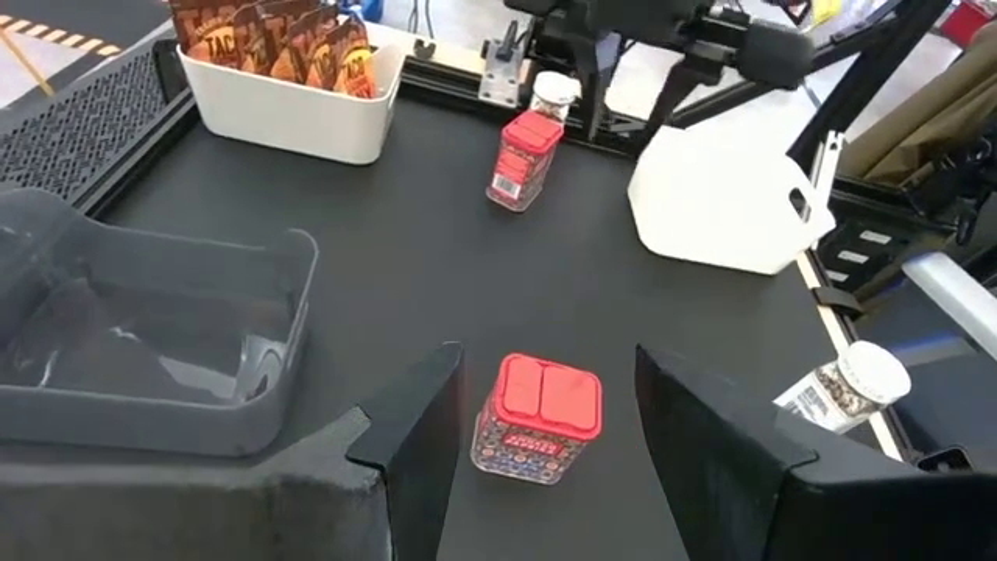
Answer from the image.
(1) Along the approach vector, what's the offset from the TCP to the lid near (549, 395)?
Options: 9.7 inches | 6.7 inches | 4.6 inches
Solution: 6.7 inches
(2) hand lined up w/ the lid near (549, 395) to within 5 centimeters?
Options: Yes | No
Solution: No
